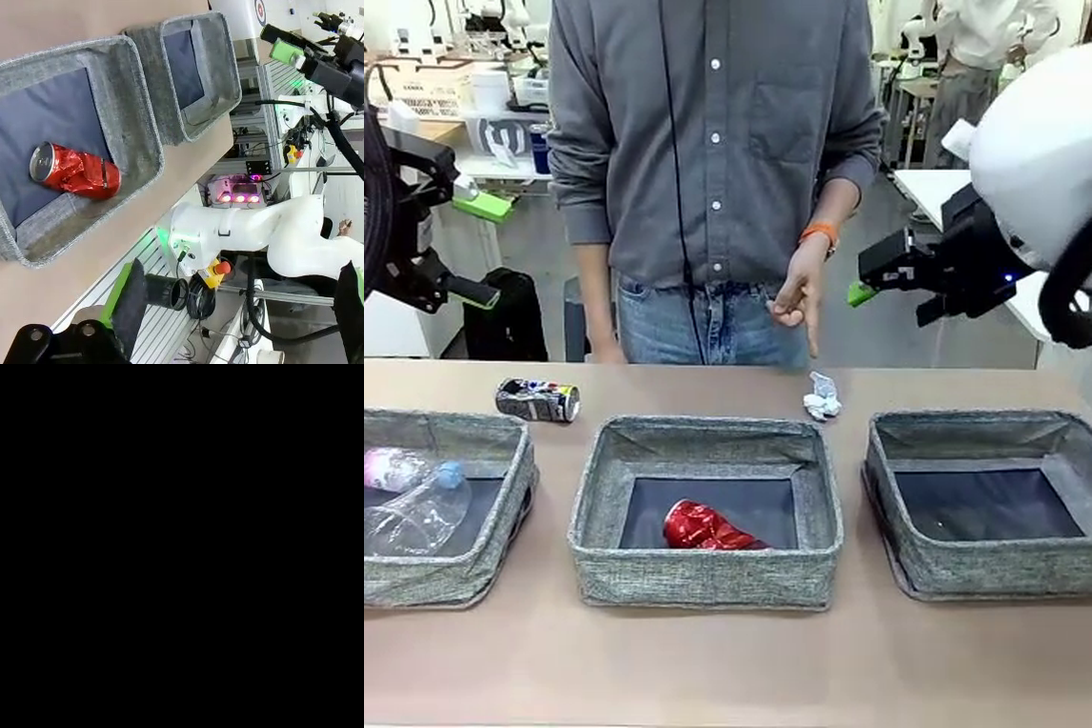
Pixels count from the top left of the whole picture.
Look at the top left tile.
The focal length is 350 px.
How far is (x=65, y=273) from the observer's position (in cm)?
53.1

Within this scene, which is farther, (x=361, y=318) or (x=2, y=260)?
(x=2, y=260)

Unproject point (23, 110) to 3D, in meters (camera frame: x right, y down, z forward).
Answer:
(-0.235, -0.104, 0.468)

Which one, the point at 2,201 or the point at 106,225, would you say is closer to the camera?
the point at 2,201

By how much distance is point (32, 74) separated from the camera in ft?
1.51

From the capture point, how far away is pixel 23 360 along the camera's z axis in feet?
0.28

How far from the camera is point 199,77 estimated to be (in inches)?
31.37

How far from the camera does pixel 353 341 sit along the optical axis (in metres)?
0.10

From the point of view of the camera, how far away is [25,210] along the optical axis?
46.5cm

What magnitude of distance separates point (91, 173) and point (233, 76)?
0.45m

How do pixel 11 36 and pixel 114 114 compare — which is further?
pixel 114 114

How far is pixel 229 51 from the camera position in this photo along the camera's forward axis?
756 millimetres

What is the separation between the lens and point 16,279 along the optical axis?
1.448ft

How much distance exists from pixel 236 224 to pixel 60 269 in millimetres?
503

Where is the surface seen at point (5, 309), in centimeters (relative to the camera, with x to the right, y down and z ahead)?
(-24.8, 17.4, 41.5)

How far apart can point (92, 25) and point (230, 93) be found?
360 mm

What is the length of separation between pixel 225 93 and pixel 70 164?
470 mm
